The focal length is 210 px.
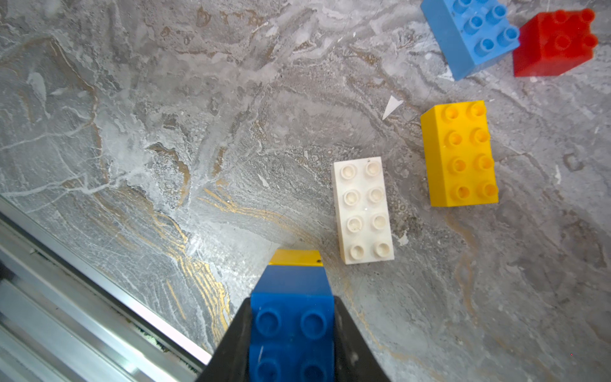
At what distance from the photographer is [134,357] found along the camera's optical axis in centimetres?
16.5

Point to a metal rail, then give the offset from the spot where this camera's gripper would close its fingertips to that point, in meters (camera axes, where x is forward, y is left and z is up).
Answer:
(83, 264), offset (0.076, 0.169, -0.007)

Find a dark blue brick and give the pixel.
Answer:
(293, 331)

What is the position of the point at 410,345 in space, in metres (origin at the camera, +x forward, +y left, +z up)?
(0.152, -0.084, -0.104)

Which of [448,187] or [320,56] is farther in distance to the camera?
[320,56]

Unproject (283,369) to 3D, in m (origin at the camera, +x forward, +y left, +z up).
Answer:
(0.076, 0.004, -0.060)

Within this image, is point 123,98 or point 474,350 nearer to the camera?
point 474,350

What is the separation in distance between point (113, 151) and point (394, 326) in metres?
0.253

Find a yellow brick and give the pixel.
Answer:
(294, 258)

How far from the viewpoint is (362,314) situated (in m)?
0.155

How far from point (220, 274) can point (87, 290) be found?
0.112 m

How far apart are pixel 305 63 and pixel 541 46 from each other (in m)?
0.159

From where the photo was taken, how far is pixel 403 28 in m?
0.169

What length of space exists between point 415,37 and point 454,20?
0.083 feet

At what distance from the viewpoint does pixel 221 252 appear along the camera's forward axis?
165 millimetres

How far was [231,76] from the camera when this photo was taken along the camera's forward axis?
174mm

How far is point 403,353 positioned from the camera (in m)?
0.152

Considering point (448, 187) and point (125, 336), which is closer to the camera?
point (448, 187)

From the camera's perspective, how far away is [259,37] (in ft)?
0.575

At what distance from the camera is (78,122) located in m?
0.180
